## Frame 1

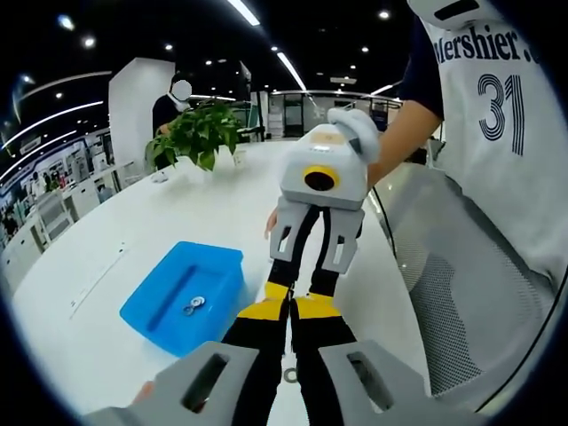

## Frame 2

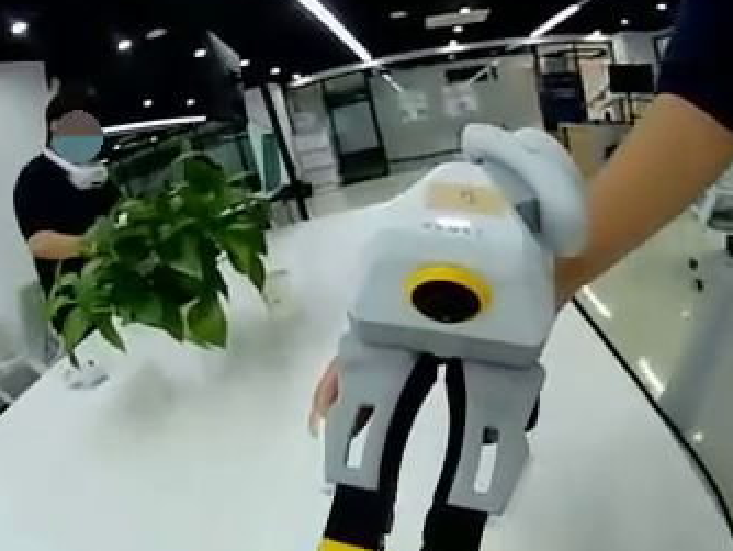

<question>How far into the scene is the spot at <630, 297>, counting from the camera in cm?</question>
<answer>236 cm.</answer>
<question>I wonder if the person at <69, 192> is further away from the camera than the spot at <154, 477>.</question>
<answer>Yes.</answer>
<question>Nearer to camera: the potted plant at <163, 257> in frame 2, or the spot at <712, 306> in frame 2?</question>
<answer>The spot at <712, 306> in frame 2.</answer>
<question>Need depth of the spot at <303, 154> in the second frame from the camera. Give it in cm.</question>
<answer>605 cm.</answer>
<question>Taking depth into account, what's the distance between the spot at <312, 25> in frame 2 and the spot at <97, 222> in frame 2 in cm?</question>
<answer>489 cm.</answer>
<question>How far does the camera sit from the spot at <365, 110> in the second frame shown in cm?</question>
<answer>587 cm.</answer>
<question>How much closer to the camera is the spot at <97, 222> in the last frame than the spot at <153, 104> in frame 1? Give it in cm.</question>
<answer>148 cm.</answer>
